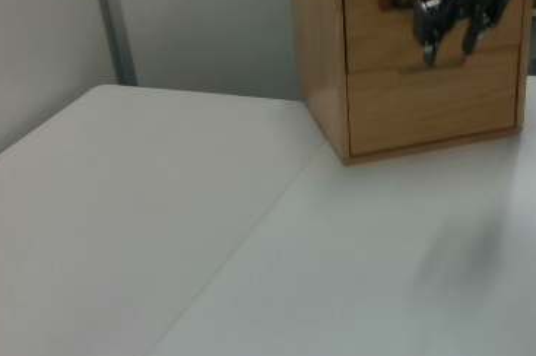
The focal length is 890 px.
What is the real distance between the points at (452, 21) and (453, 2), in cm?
2.8
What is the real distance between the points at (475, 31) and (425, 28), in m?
0.100
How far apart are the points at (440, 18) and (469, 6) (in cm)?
4.5
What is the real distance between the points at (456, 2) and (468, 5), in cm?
2.3
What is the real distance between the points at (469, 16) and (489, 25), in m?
0.049
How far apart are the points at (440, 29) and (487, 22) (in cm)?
8.3
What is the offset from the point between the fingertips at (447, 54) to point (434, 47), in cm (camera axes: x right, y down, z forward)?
-2.4, 0.2, -4.4
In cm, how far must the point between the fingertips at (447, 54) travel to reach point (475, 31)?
5.2
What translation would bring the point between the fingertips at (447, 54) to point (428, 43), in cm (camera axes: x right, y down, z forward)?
-3.4, 0.1, -6.1
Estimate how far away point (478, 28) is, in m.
1.252
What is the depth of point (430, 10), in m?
1.184
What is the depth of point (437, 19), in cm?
122.5
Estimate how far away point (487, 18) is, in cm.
126.2
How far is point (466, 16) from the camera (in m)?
1.222
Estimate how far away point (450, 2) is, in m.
1.183
